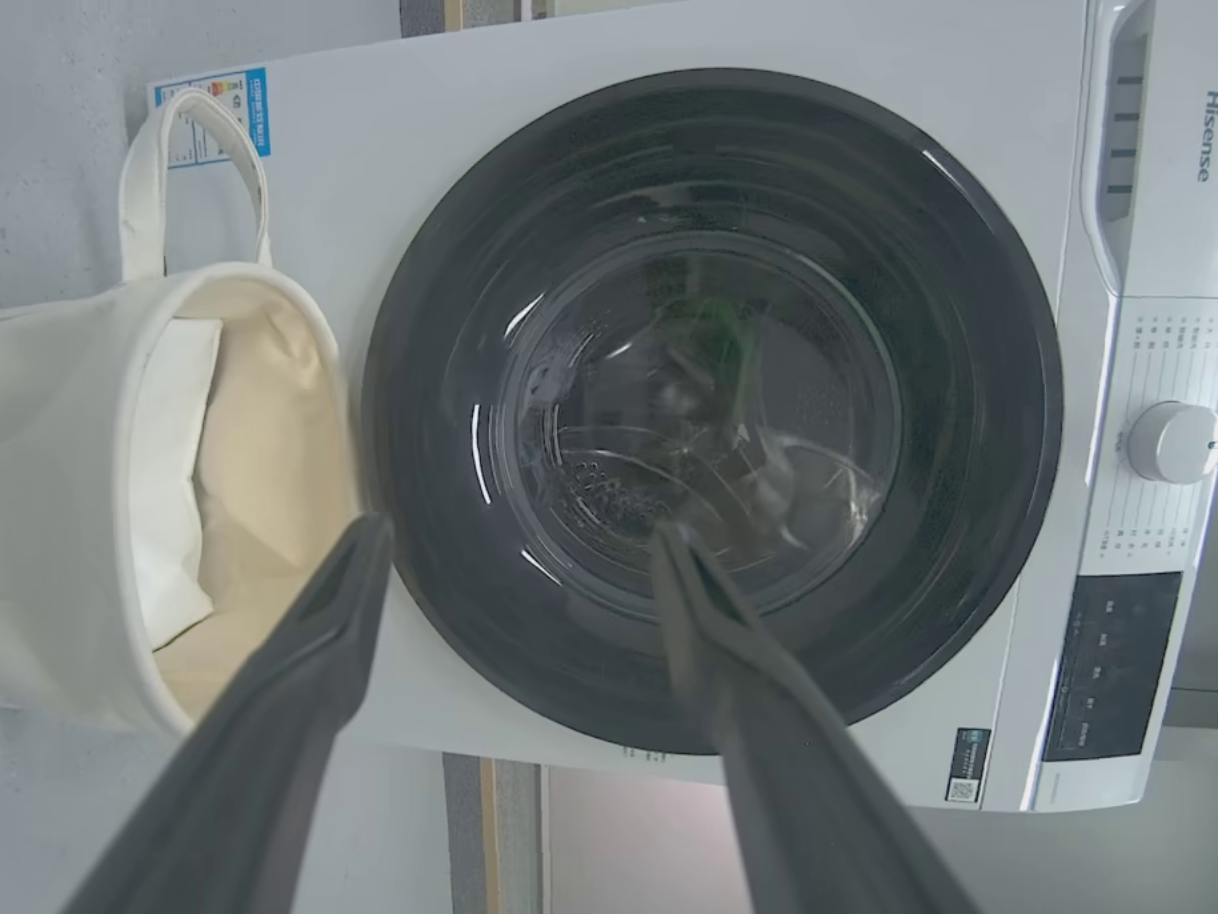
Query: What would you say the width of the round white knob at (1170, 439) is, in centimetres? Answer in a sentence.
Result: The real width of the round white knob at (1170, 439) is roughly 5.5 cm.
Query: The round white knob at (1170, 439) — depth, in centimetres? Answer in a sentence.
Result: The round white knob at (1170, 439) sits 41.3 cm from the camera.
